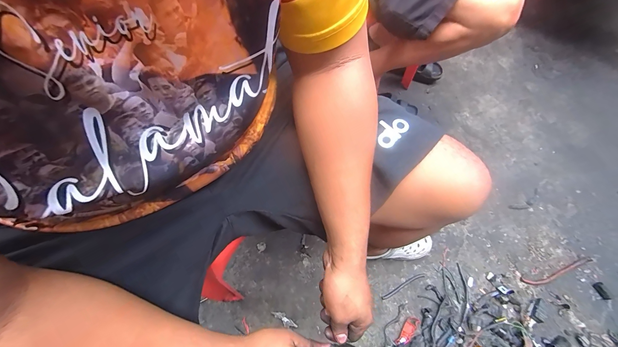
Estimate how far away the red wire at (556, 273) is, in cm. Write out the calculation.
Endpoints: (522, 282), (593, 259)
True span: about 22.9 cm
Span in pixels = sqrt((593 - 522)^2 + (282 - 259)^2) = 75 px
Focal length: about 270 px
Distance = focal length * true span / span in pixels = 270 * 22.9 / 75 = 82.4 cm
